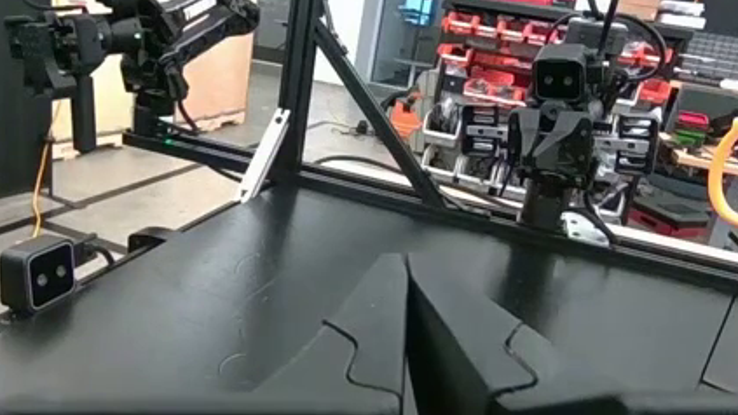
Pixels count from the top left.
the point at [252, 340] or the point at [119, 227] nearer to camera point at [252, 340]
From the camera's viewpoint, is the point at [91, 192] closer in than the point at [316, 328]? Nope
Camera-to-point at [220, 267] range (centimetres)? A rough figure will do. Just the number. 53
